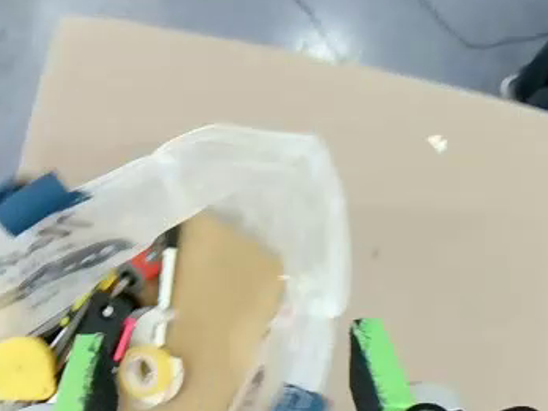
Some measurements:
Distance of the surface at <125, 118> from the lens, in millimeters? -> The depth is 561 millimeters.
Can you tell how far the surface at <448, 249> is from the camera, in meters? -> About 0.582 meters.
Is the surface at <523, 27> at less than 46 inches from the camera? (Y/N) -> N
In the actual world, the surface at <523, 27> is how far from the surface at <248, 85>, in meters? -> That's roughly 1.363 meters.
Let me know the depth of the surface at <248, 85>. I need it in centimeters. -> The surface at <248, 85> sits about 57.7 centimeters away.
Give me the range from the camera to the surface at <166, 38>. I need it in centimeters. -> The camera is 57.3 centimeters from the surface at <166, 38>.
